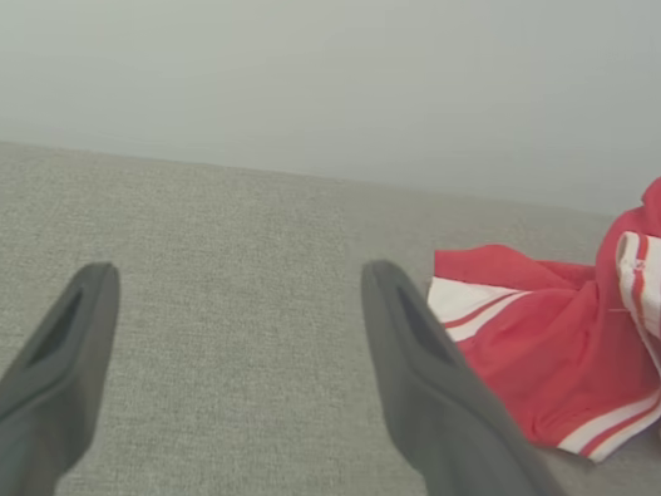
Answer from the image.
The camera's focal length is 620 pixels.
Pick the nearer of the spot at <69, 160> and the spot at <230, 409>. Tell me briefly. The spot at <230, 409> is closest.
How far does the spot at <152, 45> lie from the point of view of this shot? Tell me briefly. Its depth is about 58.5 cm.
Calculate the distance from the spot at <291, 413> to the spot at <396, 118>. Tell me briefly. 46.3 cm or so.
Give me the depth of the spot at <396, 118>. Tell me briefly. It's 65.9 cm away.
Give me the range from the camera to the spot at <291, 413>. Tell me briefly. I'd estimate 25.2 cm.
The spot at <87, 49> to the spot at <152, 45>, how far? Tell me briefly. Around 6.5 cm.
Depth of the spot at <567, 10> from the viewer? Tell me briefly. 62.4 cm.
